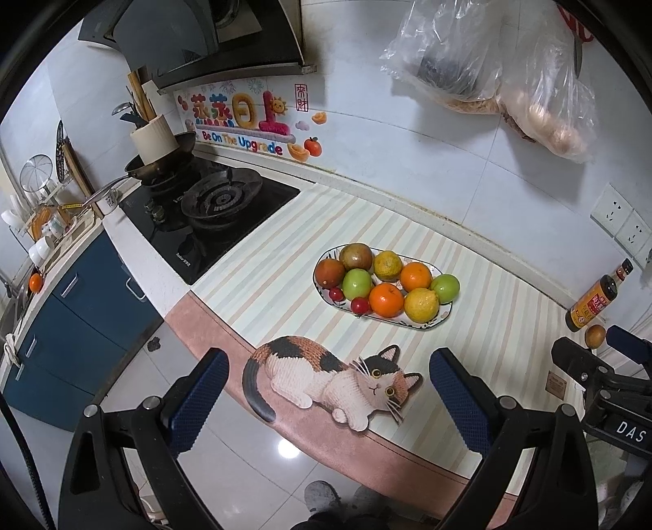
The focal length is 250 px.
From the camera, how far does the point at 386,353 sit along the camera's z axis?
16.40 inches

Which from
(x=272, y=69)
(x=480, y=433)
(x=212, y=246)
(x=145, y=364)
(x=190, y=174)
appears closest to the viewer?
(x=480, y=433)

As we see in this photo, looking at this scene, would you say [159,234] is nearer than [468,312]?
No

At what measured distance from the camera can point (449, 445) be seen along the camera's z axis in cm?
30.8

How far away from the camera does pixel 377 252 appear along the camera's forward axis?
1.688 feet

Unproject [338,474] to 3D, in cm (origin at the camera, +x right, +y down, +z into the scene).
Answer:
(4.7, 86.6, 84.7)

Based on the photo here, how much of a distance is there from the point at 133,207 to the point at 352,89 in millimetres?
859

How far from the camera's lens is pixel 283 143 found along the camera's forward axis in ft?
2.26

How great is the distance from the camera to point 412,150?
19.16 inches

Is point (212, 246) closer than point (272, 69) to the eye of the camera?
No

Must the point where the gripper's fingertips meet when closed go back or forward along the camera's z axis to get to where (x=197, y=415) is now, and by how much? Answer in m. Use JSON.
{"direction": "back", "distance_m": 0.054}

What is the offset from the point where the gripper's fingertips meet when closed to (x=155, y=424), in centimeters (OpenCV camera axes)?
(-5.5, 1.2, -7.5)

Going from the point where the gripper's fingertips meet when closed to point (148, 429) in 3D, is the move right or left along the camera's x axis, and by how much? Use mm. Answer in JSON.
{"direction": "left", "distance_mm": 56}

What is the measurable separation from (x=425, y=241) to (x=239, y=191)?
1.714 ft

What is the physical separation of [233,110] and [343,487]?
5.092 ft

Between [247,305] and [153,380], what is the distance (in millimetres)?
1146

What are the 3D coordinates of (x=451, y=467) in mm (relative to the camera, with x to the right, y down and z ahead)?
(203, 313, 284)

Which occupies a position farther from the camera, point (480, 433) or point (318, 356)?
point (318, 356)

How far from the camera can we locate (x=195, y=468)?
816 millimetres

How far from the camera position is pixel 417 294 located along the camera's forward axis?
411mm

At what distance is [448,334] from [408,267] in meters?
0.15

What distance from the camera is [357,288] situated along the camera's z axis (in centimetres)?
43.5

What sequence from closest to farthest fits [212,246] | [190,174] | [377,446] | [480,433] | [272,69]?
[480,433]
[377,446]
[272,69]
[212,246]
[190,174]

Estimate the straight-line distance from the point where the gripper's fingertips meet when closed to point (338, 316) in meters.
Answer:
0.33

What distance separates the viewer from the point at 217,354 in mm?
101

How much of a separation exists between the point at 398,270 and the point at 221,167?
750 mm

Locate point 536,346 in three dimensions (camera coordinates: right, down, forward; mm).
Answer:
(462, 155, 393)
